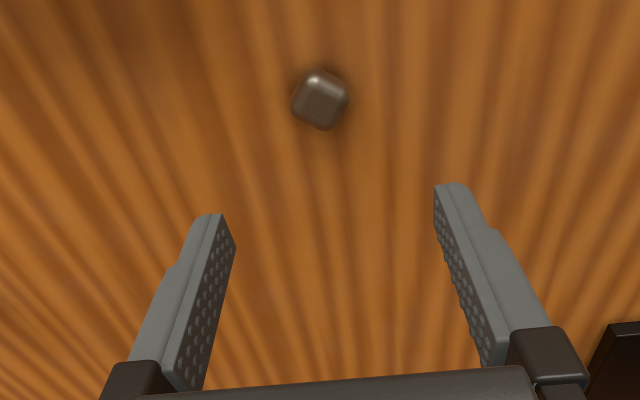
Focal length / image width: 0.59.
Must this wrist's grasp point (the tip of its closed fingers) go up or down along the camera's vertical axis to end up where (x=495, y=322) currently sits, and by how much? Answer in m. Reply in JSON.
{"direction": "down", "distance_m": 0.020}

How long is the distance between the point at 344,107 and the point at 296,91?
0.092ft

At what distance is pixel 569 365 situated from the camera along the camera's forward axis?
0.070m

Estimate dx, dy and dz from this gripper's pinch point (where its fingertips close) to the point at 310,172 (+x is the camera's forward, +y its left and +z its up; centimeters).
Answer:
(13.4, 1.0, 2.5)

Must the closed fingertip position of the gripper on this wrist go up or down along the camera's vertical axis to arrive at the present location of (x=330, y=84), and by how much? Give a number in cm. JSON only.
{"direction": "up", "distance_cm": 6.8}

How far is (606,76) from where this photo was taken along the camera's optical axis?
0.734 ft

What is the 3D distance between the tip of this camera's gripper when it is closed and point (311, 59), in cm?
12.3

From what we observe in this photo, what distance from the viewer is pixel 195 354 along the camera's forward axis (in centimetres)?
9.7

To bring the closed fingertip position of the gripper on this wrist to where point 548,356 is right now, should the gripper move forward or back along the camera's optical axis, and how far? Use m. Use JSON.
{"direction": "back", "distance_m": 0.058}

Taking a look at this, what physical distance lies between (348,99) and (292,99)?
31 mm

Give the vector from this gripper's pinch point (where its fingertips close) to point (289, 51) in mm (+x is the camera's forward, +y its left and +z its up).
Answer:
(85, 20, 89)

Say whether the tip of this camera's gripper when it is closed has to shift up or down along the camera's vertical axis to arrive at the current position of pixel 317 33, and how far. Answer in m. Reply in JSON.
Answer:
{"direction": "up", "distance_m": 0.096}

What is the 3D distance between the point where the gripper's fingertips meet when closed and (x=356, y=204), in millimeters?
153

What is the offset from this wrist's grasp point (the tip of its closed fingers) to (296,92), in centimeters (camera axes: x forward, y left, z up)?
(8.3, 1.6, 6.5)

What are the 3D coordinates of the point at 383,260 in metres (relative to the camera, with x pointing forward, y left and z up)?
(0.318, -0.052, -0.050)

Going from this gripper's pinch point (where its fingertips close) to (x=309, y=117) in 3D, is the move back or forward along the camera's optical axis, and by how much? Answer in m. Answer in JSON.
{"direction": "forward", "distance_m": 0.086}

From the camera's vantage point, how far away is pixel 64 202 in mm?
281

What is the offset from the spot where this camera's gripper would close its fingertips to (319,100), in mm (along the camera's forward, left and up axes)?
(79, 3, 60)

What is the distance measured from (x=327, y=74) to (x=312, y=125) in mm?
29

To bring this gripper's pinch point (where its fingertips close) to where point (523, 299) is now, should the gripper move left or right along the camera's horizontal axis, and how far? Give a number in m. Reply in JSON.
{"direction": "right", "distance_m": 0.041}
